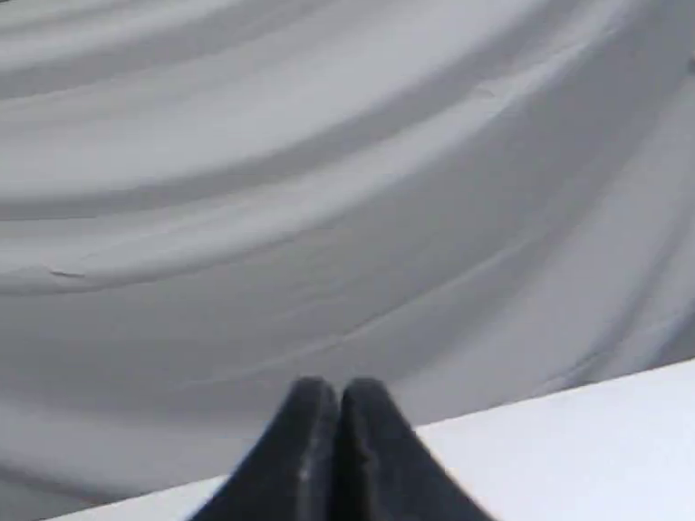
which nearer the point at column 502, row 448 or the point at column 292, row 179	The point at column 502, row 448
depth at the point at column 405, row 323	129.4 cm
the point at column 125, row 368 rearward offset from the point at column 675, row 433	62.4 cm
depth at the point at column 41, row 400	124.4 cm
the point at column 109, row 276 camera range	118.2 cm
